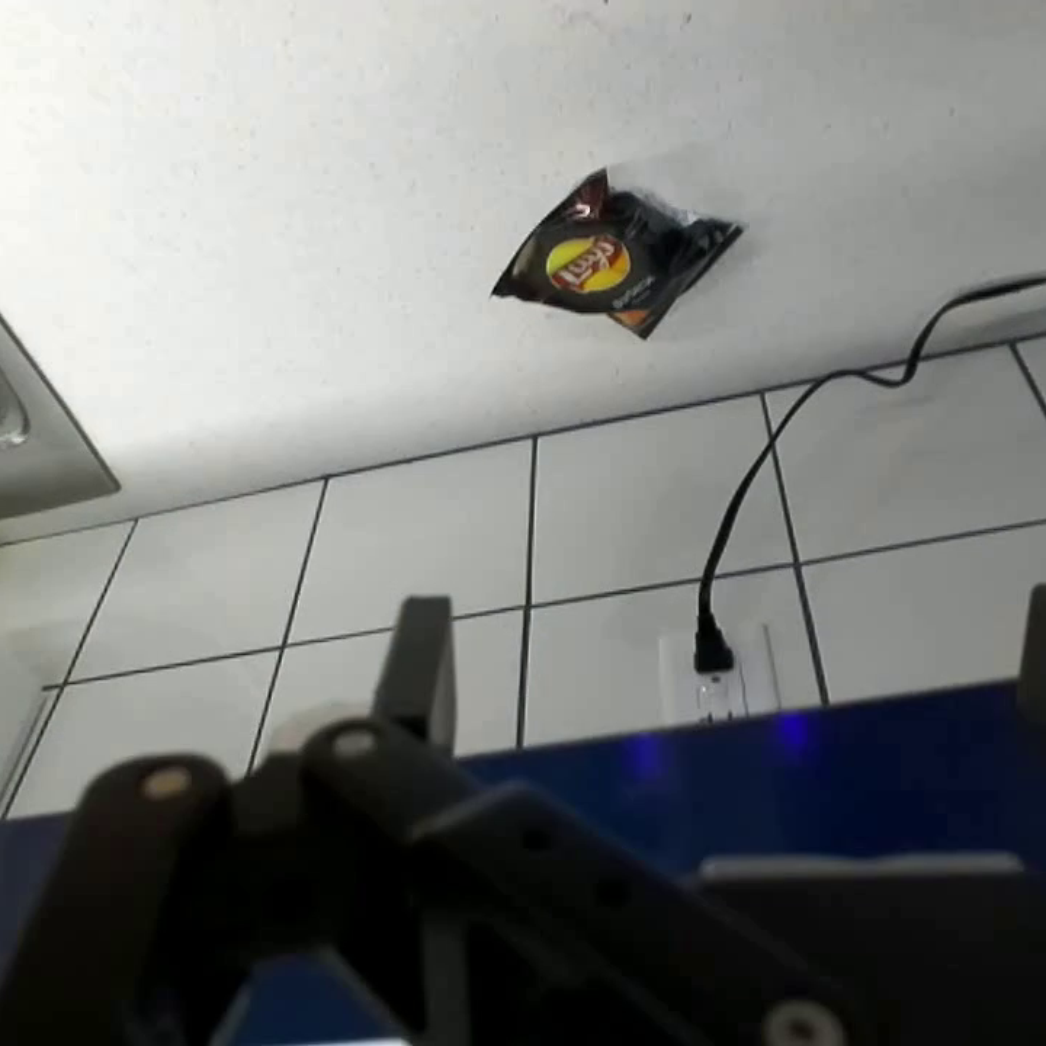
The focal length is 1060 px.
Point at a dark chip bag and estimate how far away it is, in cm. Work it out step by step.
Pixel: (616, 252)
Opposite edges: (595, 312), (645, 193)
Size in the image = sqrt((645 - 595)^2 + (312 - 193)^2) = 129 px
True size ≈ 9.4 cm
Distance = focal length * true size / size in the image = 1060 * 9.4 / 129 = 77.2 cm
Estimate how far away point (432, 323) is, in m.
0.873
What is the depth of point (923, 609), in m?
0.712
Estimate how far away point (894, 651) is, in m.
0.694
